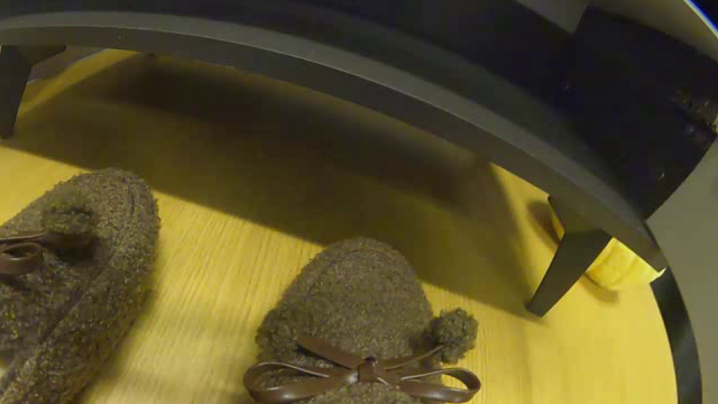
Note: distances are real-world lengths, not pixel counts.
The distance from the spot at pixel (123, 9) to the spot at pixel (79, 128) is 126 mm.
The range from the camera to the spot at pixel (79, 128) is 212 mm.
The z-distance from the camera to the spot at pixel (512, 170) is 161 mm.
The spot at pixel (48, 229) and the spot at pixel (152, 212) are 57 mm apart.
